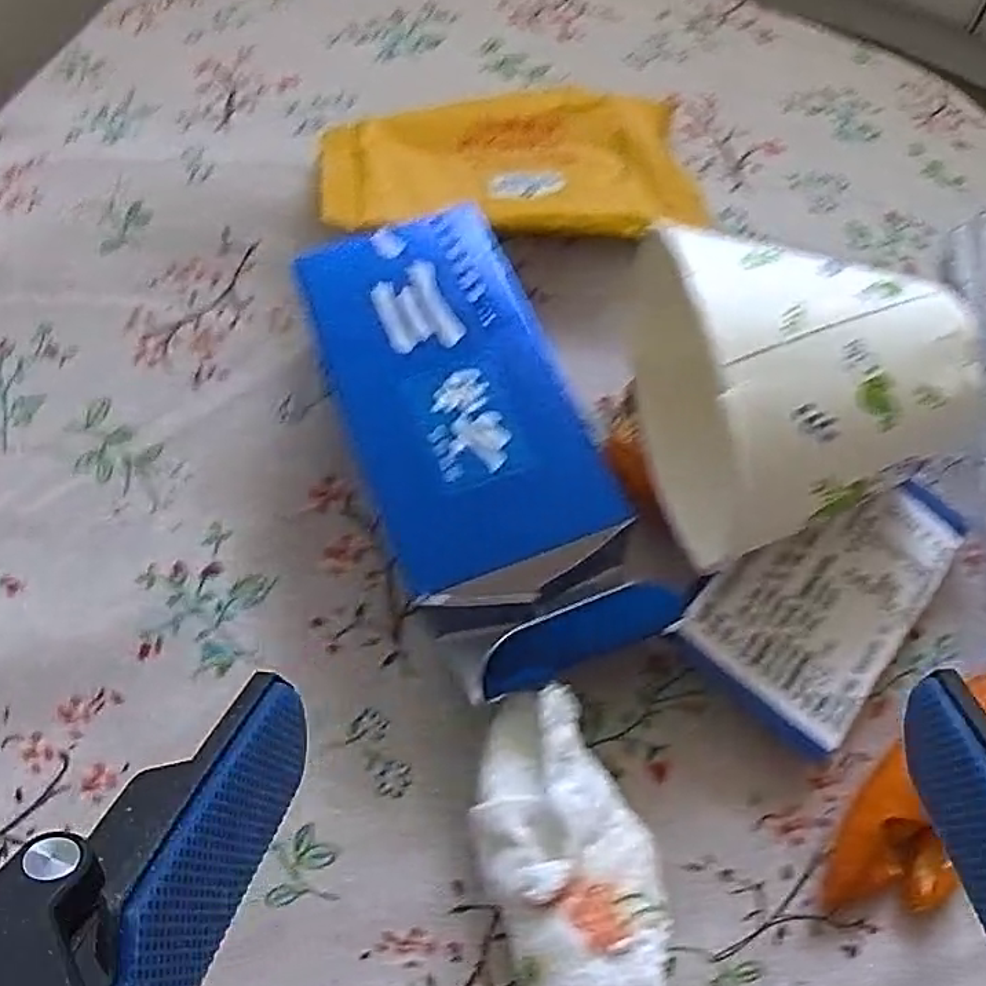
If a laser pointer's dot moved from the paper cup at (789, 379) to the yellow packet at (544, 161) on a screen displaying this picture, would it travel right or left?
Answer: Left
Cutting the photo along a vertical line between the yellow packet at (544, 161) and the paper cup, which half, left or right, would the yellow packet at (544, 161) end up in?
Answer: Left
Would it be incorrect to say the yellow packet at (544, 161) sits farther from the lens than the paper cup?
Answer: No
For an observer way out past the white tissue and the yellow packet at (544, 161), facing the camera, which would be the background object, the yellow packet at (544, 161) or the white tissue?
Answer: The white tissue
